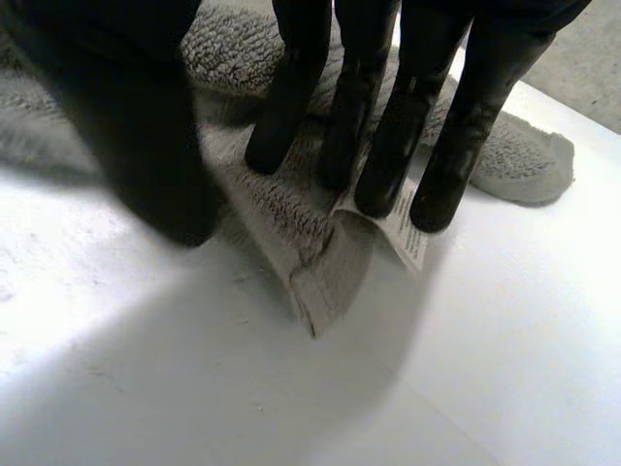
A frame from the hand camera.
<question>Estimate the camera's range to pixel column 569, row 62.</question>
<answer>It's 48.2cm away.</answer>
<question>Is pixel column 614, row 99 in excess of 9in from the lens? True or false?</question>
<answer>true</answer>
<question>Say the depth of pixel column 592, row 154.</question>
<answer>The depth is 40.9cm.</answer>
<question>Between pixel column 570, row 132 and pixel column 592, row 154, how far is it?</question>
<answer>Looks like 4.1cm.</answer>
